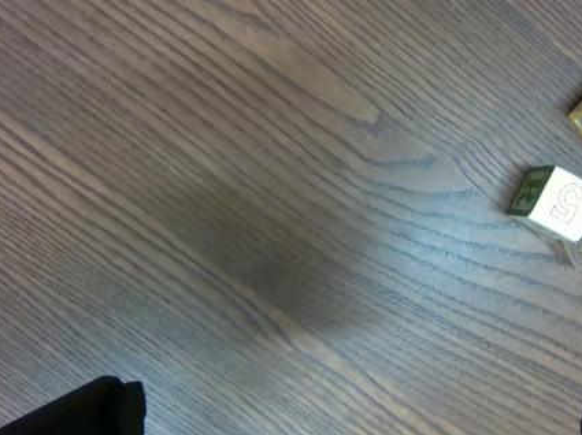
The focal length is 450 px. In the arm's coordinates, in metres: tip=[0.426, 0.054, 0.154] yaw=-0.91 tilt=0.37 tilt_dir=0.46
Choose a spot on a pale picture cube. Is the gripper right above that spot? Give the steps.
Pale picture cube: pixel (556, 203)
Spot straight below the gripper: (322, 281)
Error right in the image ≈ 0.118 m
Error up in the image ≈ 0.045 m
Image right, in the arm's axes = (cos(yaw), sin(yaw)) = (cos(-0.91), sin(-0.91)) = (0.614, -0.790)
Image up, in the arm's axes = (-sin(yaw), cos(yaw)) = (0.790, 0.614)
Move = error right * image right + error up * image up = 0.118 * (0.614, -0.790) + 0.045 * (0.790, 0.614) = (0.108, -0.066) m
Target = tip + move = (0.426, 0.054) + (0.108, -0.066) = (0.534, -0.012) m
Length of the move = sqrt(0.108^2 + (-0.066)^2) = 0.127 m
Lined up (within 0.02 m)? 0.127 >= 0.02, so no
